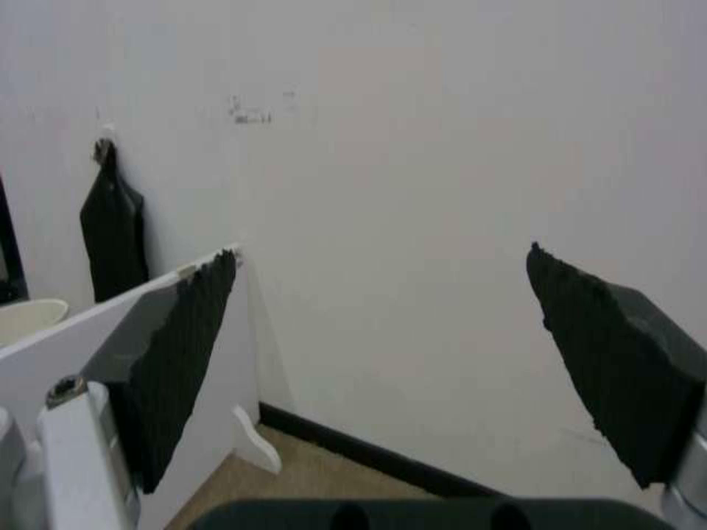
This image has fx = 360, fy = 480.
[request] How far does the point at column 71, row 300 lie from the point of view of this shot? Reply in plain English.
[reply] Maybe 144.6 centimeters.
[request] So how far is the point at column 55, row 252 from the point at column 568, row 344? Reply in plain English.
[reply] 181.1 centimeters or so.
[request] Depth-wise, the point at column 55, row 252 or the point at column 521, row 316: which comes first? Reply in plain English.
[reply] Pretty sure it's the point at column 521, row 316.
